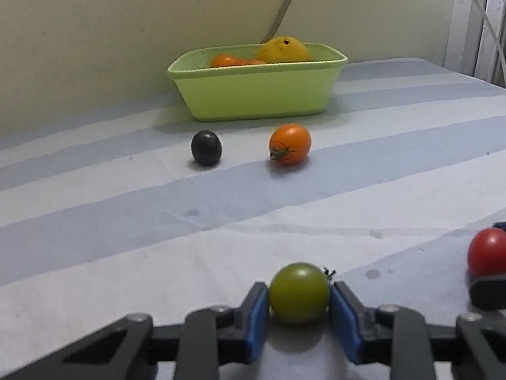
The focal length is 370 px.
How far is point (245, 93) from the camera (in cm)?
32.7
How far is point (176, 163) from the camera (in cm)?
27.5
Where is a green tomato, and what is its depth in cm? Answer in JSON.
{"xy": [300, 287], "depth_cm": 14.6}
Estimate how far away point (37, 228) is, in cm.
20.4
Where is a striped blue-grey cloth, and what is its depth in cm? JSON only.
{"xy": [29, 241], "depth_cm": 19.3}
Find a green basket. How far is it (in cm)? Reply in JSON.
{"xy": [266, 89], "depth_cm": 32.6}
